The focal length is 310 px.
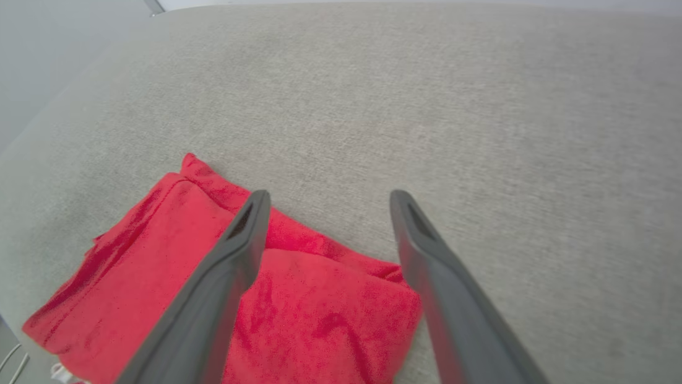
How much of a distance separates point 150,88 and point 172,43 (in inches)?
4.44

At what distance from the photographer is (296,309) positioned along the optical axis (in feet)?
0.48

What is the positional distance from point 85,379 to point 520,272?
246 millimetres

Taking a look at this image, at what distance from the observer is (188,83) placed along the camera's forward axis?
340 mm

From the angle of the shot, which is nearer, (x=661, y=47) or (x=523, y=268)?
(x=523, y=268)

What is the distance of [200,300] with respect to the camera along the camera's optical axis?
0.218 feet

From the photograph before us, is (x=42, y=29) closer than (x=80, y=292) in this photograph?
No

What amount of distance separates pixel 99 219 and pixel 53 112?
0.932 ft

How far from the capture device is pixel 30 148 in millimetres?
367

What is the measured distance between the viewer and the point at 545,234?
172 millimetres

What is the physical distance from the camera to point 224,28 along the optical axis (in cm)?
41.1

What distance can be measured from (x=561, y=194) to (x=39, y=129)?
59.6cm

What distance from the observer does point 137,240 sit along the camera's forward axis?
0.19m

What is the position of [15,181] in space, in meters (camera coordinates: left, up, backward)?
(0.397, 0.012, -0.336)

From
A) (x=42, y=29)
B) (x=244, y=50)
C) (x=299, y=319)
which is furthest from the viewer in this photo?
(x=42, y=29)

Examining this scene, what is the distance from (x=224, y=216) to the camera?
19.0 centimetres

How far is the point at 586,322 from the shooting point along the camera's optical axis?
0.488 feet

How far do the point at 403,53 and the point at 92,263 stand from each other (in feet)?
0.98

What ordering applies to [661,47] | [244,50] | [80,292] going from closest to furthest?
[80,292] → [661,47] → [244,50]

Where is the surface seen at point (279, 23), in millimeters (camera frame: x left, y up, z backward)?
(80, 220, -382)

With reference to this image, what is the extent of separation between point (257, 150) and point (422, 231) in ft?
0.65

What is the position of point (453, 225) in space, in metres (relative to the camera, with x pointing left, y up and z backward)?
(-0.068, -0.020, -0.186)

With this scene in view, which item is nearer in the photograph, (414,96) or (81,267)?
(81,267)
